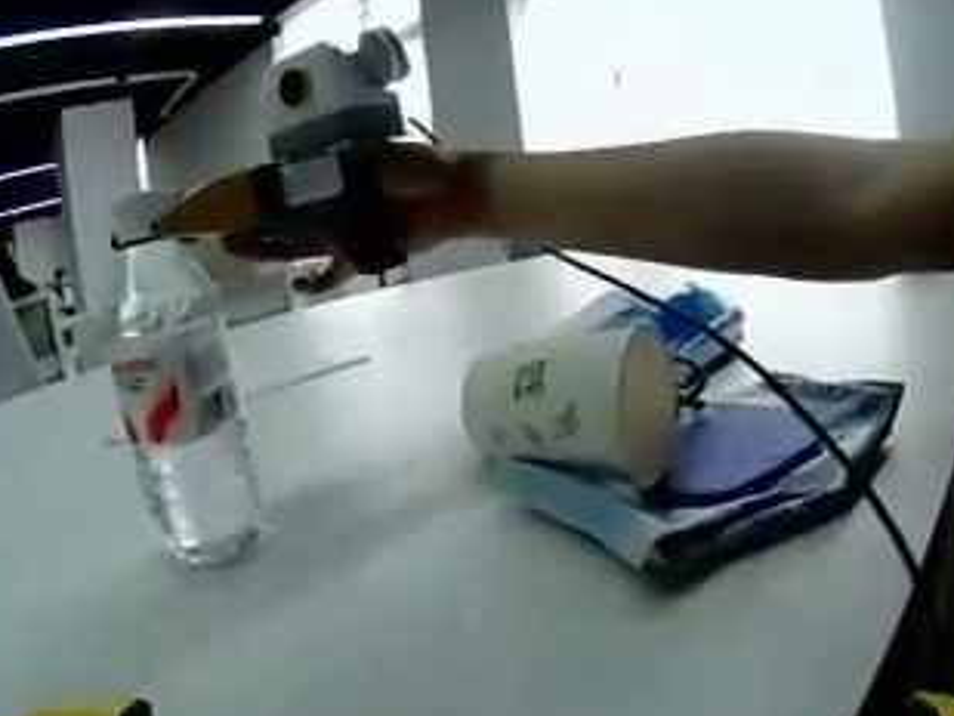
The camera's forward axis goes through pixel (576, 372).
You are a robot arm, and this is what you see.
With axes x right, y up, z backward, give the vector in centimetres that goes from the camera to the bottle.
Answer: (-16.5, 3.2, -25.0)
Provide the 3D position vector of the paper cup in the camera's frame, axes x right, y up, z backward, in centimetres.
Answer: (0.5, 0.1, -27.3)
